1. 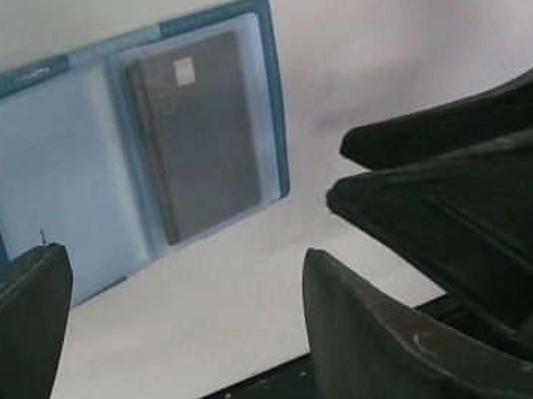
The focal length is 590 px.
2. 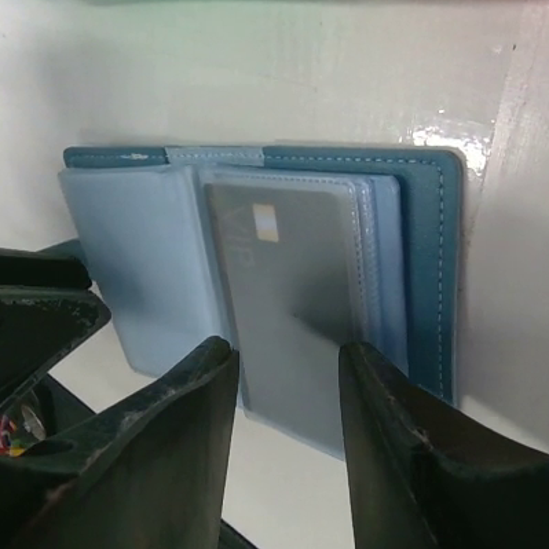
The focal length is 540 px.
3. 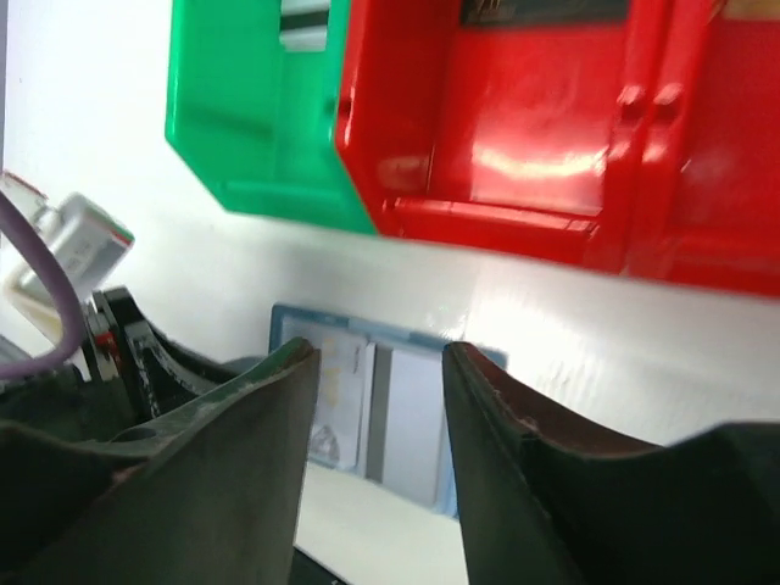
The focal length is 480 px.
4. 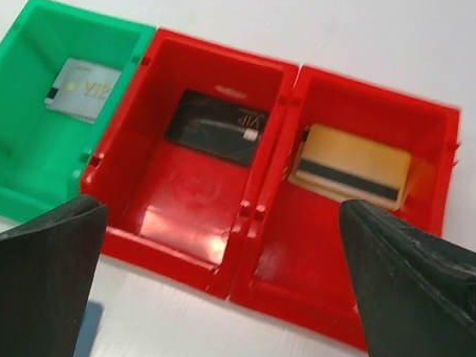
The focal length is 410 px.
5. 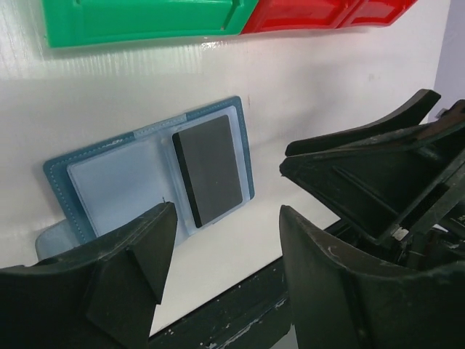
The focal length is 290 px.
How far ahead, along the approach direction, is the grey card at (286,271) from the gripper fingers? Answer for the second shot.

2 cm

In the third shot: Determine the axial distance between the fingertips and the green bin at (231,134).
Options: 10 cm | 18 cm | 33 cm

18 cm

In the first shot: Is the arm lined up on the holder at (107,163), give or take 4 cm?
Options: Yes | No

No

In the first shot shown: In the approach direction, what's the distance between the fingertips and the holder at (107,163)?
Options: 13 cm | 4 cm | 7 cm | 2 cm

7 cm

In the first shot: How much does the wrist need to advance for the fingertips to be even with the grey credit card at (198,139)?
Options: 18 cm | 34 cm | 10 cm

10 cm

